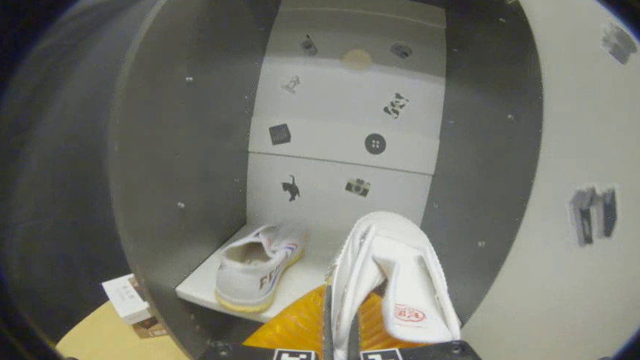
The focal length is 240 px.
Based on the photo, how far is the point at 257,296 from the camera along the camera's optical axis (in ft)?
0.650

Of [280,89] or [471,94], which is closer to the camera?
[471,94]

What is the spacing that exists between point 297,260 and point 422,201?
24.8 centimetres

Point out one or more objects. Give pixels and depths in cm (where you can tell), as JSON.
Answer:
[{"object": "shelf", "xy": [203, 292], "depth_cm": 22.0}, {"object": "open door", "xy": [594, 181]}, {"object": "open cabinet", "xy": [187, 143], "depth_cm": 25.1}]

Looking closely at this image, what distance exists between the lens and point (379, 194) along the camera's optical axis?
1.336ft

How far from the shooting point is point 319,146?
1.333ft

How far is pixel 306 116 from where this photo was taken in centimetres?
40.1

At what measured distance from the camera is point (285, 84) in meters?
0.396

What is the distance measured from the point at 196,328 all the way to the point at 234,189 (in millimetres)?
278

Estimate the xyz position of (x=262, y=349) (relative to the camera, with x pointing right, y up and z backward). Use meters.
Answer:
(-0.022, -0.069, -0.062)

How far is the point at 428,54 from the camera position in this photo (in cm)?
35.3

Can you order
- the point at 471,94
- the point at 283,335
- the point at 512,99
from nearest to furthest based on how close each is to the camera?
the point at 283,335 < the point at 512,99 < the point at 471,94

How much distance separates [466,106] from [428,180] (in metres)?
0.169

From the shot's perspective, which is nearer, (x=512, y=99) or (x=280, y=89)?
(x=512, y=99)

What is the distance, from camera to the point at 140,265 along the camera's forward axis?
17.8 cm

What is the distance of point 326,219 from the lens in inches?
16.74

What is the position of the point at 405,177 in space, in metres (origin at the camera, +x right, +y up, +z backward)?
(0.149, 0.006, -0.398)

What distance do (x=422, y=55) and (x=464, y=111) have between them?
0.167 meters
